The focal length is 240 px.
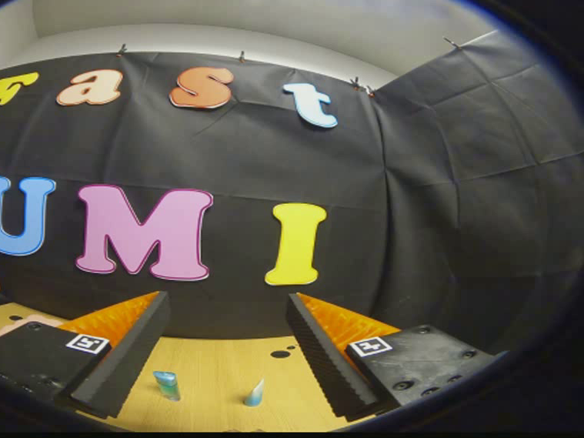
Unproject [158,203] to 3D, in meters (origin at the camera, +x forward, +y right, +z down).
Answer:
(0.500, -0.319, -0.043)

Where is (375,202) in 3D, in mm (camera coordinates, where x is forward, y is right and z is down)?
(807, 311, -63)

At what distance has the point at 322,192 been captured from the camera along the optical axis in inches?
27.65

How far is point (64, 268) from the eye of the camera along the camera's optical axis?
0.38m

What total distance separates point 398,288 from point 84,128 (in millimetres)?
1198

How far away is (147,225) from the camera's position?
48.7 cm

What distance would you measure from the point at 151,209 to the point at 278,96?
0.55 metres

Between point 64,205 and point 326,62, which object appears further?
point 326,62

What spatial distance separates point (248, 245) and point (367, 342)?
54.8 cm

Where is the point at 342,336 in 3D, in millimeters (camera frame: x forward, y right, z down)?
(92, 28, 60)

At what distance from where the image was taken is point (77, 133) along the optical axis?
386 mm

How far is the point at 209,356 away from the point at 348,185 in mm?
751

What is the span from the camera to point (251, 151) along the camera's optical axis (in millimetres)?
606

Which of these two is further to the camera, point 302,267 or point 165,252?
point 302,267

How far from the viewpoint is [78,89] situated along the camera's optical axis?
361 millimetres

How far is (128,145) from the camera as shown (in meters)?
0.46

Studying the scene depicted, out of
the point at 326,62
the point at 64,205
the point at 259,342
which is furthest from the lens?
the point at 326,62

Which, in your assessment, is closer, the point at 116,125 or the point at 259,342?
the point at 116,125

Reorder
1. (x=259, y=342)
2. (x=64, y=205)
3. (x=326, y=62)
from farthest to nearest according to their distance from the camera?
(x=326, y=62) > (x=259, y=342) > (x=64, y=205)

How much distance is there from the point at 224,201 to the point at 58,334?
550 mm

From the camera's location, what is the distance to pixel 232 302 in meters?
0.60

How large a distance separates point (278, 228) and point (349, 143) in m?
0.43

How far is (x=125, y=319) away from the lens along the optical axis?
0.08 m
